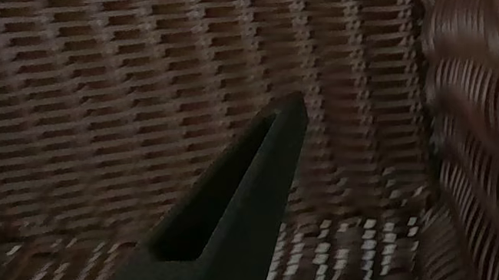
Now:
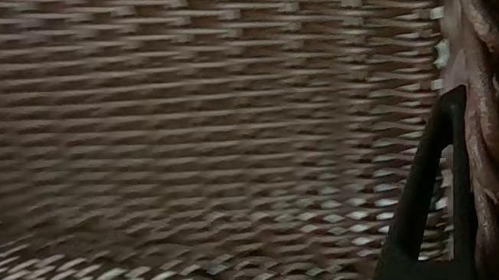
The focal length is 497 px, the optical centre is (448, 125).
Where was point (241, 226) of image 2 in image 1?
hidden
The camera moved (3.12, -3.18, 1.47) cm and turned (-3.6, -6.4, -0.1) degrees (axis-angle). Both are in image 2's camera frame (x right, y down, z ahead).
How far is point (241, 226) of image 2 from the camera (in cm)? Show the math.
In image 1: hidden, so can't triangulate
Estimated depth ≈ 25.6 cm
